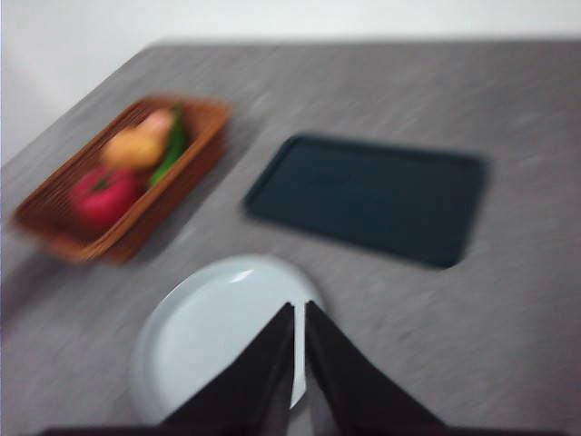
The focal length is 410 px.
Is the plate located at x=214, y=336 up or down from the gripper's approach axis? down
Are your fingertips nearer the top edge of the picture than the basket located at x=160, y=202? nope
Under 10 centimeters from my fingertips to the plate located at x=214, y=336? nope
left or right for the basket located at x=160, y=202 left
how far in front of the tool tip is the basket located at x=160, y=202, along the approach 38.2 centimeters
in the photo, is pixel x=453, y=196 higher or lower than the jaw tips higher
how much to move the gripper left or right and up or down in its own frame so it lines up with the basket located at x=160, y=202 left: 17.3 centimeters; down: 9.7 centimeters
